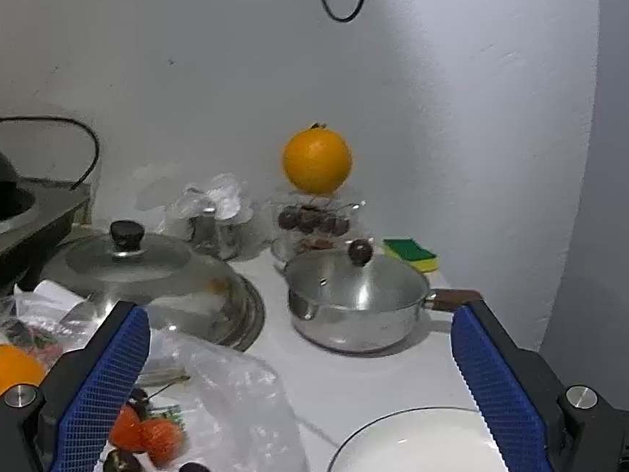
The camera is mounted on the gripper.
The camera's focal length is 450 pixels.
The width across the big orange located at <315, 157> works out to 91 mm.
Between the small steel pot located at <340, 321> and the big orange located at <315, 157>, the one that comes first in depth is the small steel pot.
